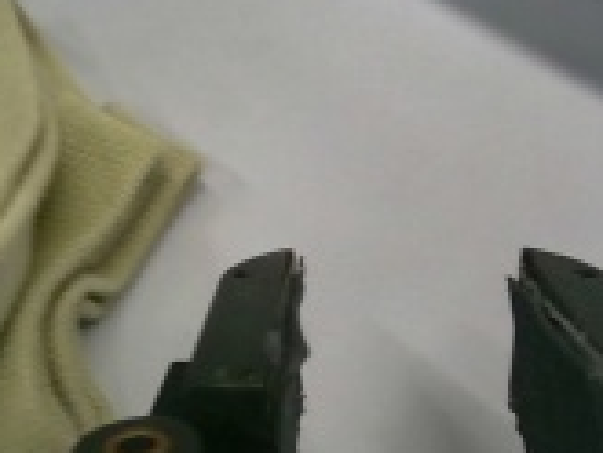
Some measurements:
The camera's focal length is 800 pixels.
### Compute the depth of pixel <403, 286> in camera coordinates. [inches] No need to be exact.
6in

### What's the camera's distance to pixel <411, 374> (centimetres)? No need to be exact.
13cm

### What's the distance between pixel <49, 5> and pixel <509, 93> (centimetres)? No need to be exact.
11cm

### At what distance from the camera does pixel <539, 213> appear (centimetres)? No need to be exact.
15cm

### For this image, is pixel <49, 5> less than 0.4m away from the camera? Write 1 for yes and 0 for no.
1

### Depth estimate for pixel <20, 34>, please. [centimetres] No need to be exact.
16cm

